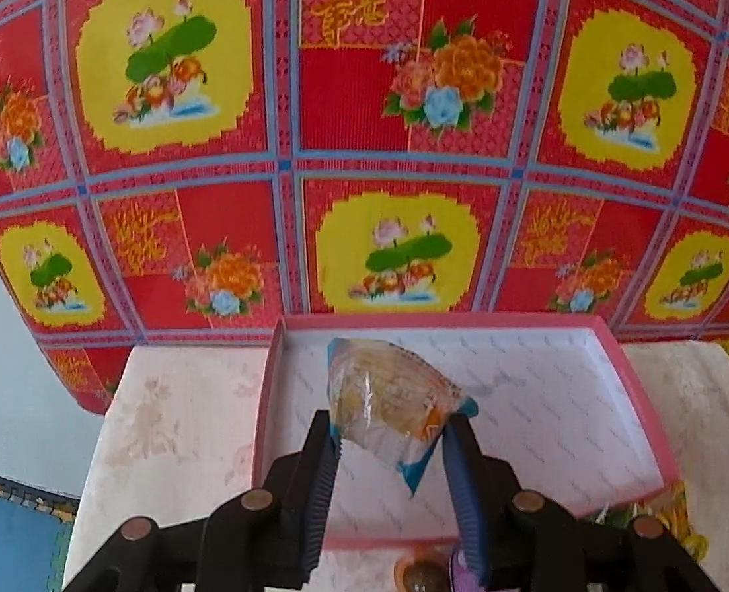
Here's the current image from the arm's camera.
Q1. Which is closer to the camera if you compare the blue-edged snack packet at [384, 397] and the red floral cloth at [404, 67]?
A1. Between the blue-edged snack packet at [384, 397] and the red floral cloth at [404, 67], the one closer to the camera is the blue-edged snack packet.

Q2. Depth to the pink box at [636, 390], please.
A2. Seen from the camera, the pink box at [636, 390] lies at a depth of 26.2 cm.

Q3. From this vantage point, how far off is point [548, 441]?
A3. Looking through the camera, point [548, 441] is about 26.0 cm away.

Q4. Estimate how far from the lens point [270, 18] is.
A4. Point [270, 18] sits 17.7 cm from the camera.

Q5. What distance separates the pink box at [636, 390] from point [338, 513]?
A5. distance from the pink box at [636, 390] to point [338, 513] is roughly 24.4 cm

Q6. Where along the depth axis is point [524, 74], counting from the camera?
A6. The distance between the lens and point [524, 74] is 20.0 cm.

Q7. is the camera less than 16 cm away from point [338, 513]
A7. no

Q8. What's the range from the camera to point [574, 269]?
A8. The distance from the camera to point [574, 269] comes out to 29.5 cm.

